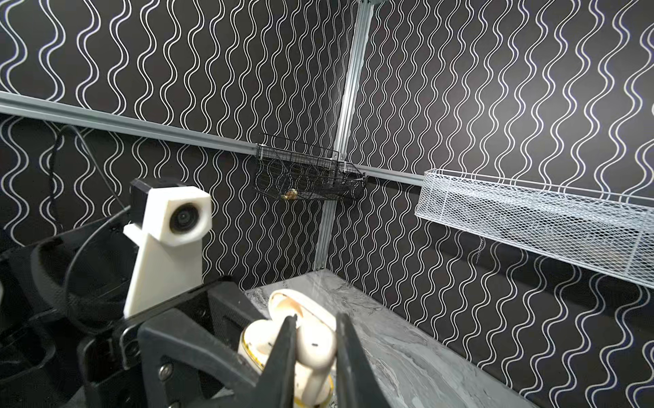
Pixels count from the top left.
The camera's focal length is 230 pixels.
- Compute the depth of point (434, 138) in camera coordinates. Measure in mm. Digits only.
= 679
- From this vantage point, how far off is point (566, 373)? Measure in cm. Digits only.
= 47.5
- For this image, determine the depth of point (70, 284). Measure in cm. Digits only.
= 16.7
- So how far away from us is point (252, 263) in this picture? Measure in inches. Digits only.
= 29.4
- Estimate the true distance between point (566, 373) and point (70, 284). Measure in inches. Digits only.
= 32.2
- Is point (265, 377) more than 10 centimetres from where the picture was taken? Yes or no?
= No.
